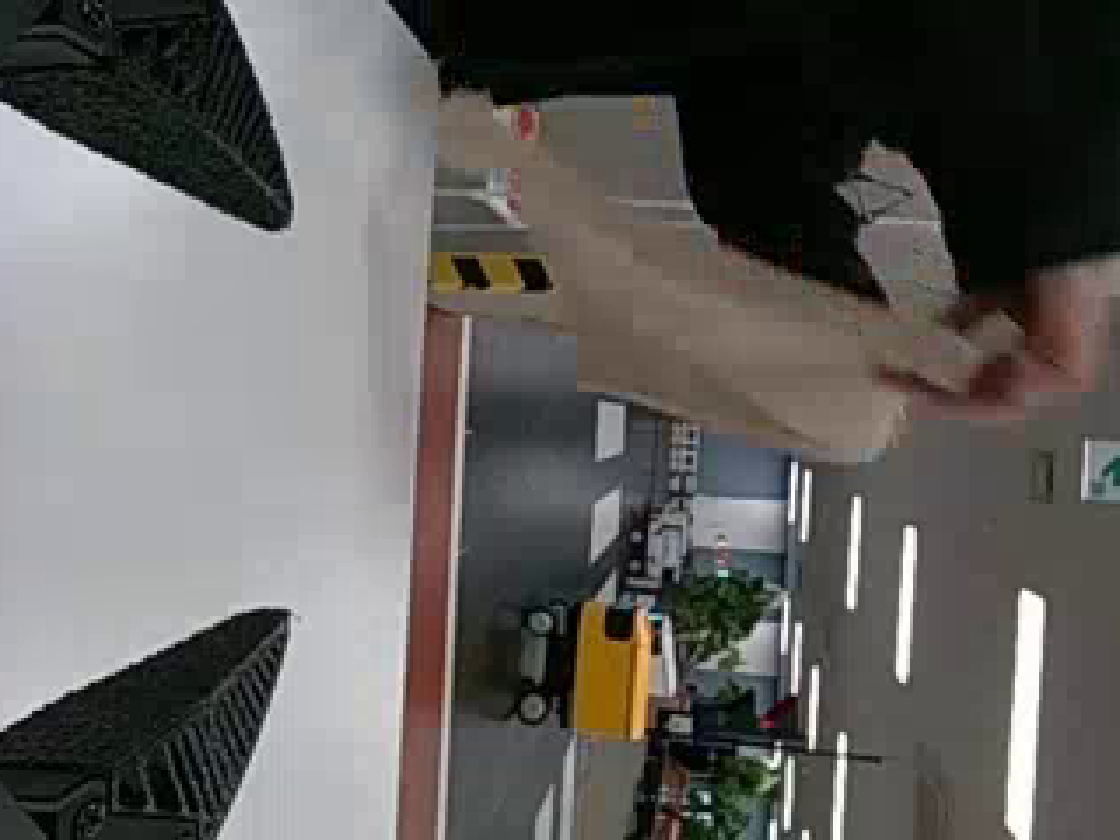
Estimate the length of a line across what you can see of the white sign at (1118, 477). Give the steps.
Real span ≈ 22.0 cm
Edge pixels: (1118, 442), (1118, 502)
Span in pixels = 502 − 442 = 60 px
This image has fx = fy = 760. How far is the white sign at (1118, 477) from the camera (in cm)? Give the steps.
Distance = focal length × real span ÷ span in pixels = 760 × 22.0 ÷ 60 = 278.7 cm
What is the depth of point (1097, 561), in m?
3.21
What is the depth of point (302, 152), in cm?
42.7
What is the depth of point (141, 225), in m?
0.31
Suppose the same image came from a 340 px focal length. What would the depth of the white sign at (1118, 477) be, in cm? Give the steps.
Distance = focal length × real span ÷ span in pixels = 340 × 22.0 ÷ 60 = 124.7 cm
